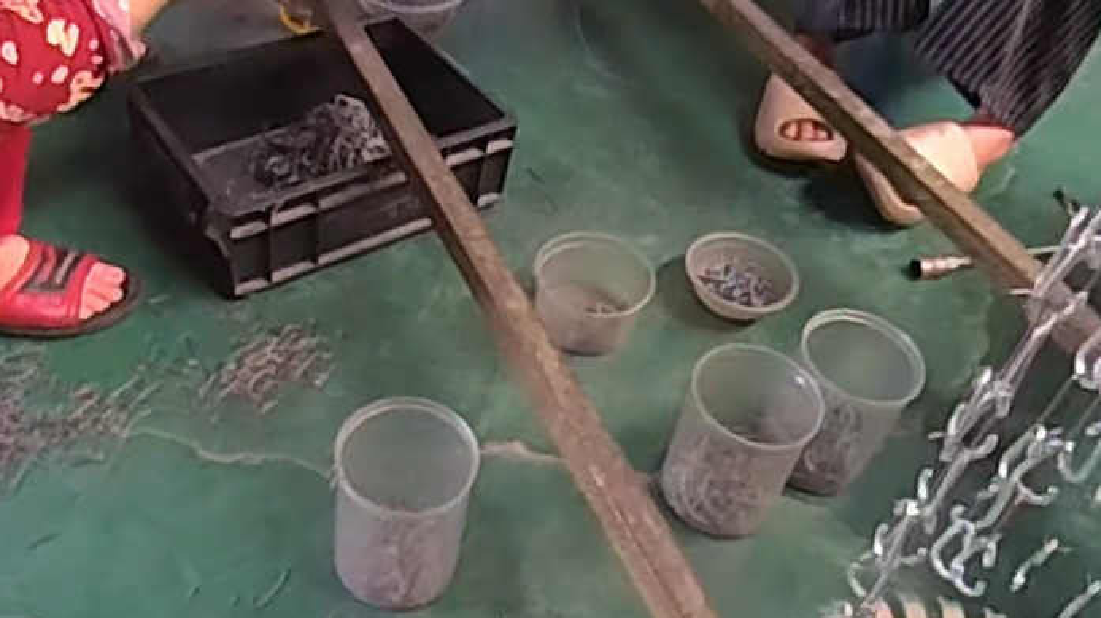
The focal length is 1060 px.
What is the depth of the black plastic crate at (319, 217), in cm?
114.5
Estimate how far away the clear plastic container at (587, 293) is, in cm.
105.8
